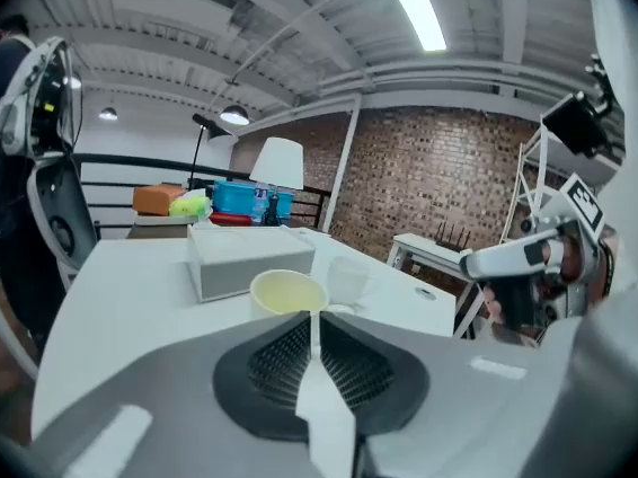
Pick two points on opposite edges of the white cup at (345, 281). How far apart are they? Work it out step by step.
Real size ~ 7.4 cm
Edges: (326, 278), (367, 285)
Apparent size = sqrt((367 - 326)**2 + (285 - 278)**2) = 42 px
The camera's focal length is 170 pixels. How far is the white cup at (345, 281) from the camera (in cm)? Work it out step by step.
Distance = focal length * real size / apparent size = 170 * 7.4 / 42 = 30.0 cm
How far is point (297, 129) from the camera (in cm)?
334.5
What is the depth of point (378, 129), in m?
2.122
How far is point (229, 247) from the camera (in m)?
0.275
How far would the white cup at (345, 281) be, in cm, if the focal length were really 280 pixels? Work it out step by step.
Distance = focal length * real size / apparent size = 280 * 7.4 / 42 = 49.3 cm
